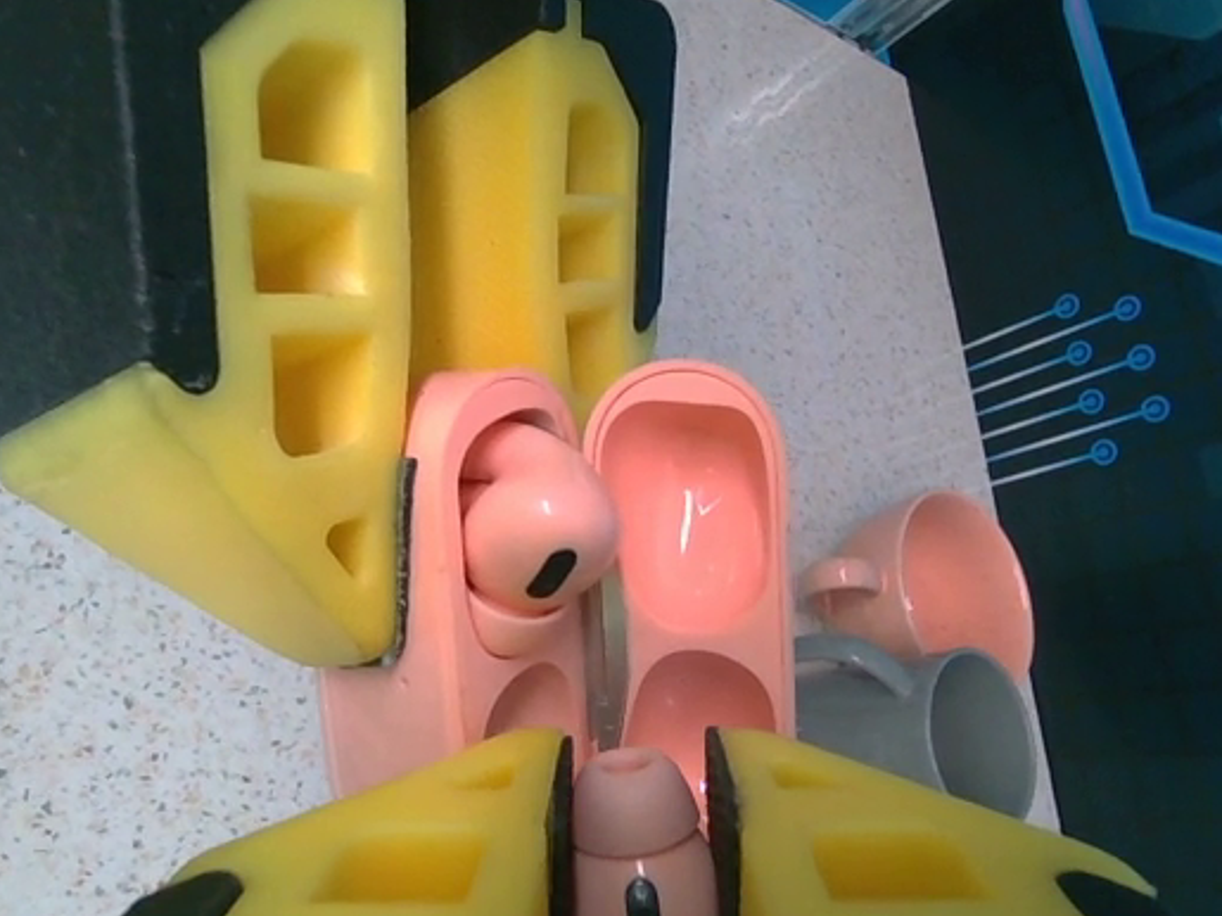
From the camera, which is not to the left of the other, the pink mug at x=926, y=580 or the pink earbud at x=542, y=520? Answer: The pink mug
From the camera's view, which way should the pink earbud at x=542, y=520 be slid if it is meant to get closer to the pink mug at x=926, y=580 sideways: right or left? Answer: Right
